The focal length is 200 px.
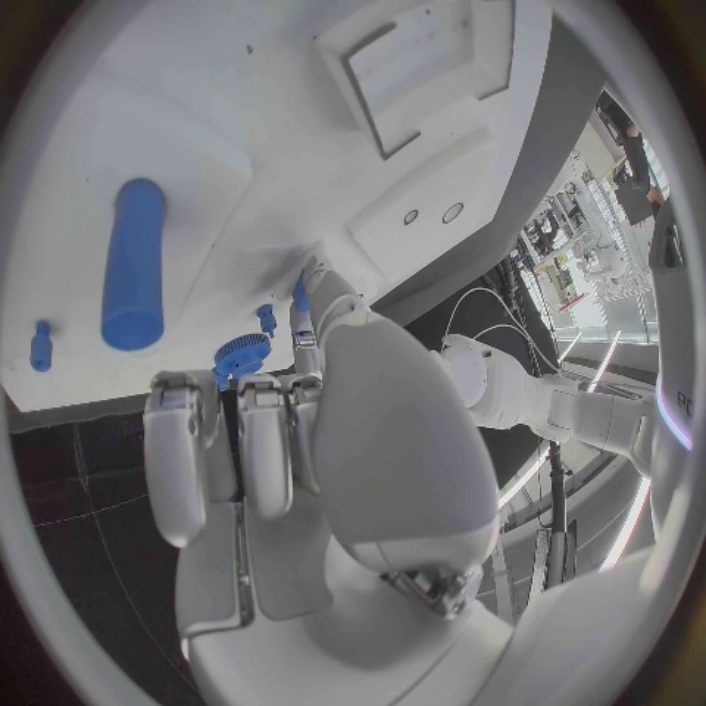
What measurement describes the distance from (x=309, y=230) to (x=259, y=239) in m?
0.031

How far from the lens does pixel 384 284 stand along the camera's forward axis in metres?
0.236

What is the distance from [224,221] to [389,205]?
0.315 ft

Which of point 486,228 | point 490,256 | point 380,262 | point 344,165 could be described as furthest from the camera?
point 490,256

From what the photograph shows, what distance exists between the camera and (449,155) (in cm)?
9.3

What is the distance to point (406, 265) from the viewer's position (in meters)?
0.204

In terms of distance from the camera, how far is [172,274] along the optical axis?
65 millimetres

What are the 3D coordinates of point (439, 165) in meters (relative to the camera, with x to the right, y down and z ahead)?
(0.059, -0.097, 0.097)

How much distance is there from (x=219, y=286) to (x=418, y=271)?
0.805ft

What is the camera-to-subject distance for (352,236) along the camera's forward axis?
134 millimetres

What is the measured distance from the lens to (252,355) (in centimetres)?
18.7

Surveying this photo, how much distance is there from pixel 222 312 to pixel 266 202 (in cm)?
8.2

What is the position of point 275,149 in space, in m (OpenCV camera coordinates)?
(-0.029, -0.066, 0.060)

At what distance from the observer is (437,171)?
9.8 centimetres

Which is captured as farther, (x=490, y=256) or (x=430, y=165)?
(x=490, y=256)

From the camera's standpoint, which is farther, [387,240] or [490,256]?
[490,256]

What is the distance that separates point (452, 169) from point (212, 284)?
0.167 m

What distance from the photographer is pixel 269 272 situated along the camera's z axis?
126mm

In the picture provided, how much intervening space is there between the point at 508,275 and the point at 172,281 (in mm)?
857

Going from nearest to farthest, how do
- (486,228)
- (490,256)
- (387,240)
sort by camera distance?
(387,240)
(486,228)
(490,256)

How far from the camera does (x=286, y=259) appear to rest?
12.3 centimetres

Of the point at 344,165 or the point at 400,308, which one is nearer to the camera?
the point at 344,165

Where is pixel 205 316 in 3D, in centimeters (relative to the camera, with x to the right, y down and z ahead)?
(-10.3, -2.2, 12.2)
